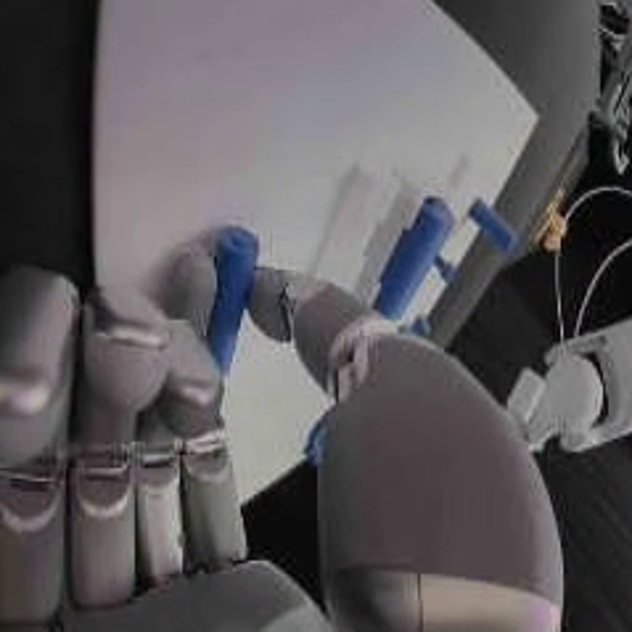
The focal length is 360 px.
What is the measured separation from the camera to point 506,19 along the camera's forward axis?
176mm

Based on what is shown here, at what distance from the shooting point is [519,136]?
29.7cm

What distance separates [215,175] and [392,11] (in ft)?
0.28

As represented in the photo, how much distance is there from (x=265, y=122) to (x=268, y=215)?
0.105ft

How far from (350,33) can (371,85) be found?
0.081 feet

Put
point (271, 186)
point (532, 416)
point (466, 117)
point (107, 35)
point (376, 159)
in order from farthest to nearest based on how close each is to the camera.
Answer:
1. point (532, 416)
2. point (466, 117)
3. point (376, 159)
4. point (271, 186)
5. point (107, 35)

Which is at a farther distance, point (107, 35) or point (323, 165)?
point (323, 165)

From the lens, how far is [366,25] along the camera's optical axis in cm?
11.4

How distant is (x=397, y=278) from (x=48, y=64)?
0.17 m

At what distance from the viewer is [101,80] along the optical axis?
6.6 cm

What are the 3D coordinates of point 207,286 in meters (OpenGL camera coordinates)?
(-0.036, 0.008, -0.115)

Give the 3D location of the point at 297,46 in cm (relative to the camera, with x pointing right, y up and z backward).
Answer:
(-0.3, 6.7, -10.1)

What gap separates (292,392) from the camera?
0.25 meters

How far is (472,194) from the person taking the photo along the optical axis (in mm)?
280

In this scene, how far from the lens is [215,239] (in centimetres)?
12.1

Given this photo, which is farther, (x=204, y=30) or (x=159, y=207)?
(x=159, y=207)

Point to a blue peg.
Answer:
(231, 289)

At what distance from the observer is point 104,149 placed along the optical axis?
2.99 inches
